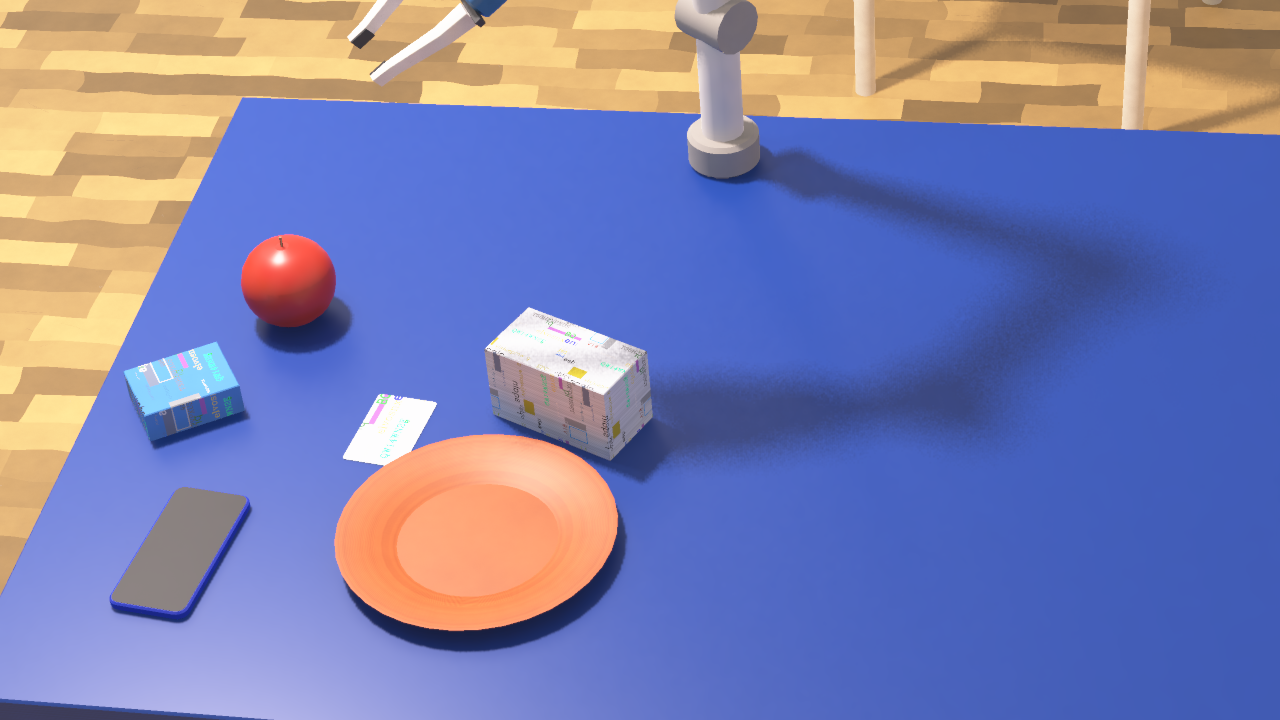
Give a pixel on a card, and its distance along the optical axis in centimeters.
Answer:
(389,429), 226.4 centimeters

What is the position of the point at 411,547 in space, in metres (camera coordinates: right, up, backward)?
(-0.184, -0.151, -2.145)

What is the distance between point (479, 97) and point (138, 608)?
5.719ft

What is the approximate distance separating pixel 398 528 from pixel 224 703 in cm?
21.7

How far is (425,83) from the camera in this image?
3.785 meters

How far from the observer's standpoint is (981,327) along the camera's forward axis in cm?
231.5

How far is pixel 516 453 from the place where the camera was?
2.211 m

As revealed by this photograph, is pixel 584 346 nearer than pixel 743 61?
Yes

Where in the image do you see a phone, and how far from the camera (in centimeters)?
(180, 553), 215.2 centimeters

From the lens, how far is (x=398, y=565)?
2129mm

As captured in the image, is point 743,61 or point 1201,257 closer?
point 1201,257

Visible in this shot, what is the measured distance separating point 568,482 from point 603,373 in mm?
94

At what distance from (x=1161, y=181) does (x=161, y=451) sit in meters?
0.941

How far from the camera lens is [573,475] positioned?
7.167 ft

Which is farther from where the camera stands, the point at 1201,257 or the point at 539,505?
the point at 1201,257

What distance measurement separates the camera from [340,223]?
249.8 cm

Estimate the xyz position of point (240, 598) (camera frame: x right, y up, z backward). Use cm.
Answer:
(-31.8, -19.0, -211.9)

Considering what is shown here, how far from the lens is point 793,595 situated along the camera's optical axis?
6.821 feet

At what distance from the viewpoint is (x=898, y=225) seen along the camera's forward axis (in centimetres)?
243.6
